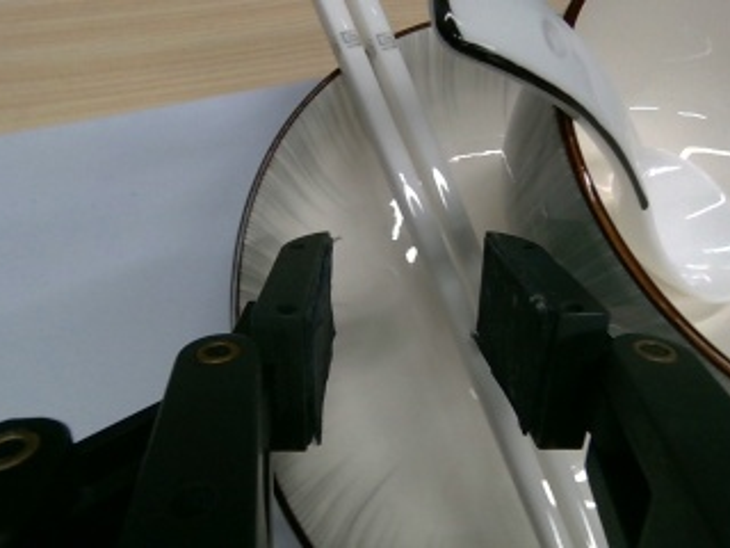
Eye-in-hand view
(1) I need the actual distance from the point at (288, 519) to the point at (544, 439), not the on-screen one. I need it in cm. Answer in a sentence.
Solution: Measured point to point, the point at (288, 519) and the point at (544, 439) are 4.8 centimeters apart.
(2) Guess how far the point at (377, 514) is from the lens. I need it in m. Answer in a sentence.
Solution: From the viewpoint of this photo, the point at (377, 514) is 0.114 meters away.
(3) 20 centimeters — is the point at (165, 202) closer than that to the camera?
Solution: yes
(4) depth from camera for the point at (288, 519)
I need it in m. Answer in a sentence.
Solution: The estimated depth of the point at (288, 519) from the camera is 0.091 meters.
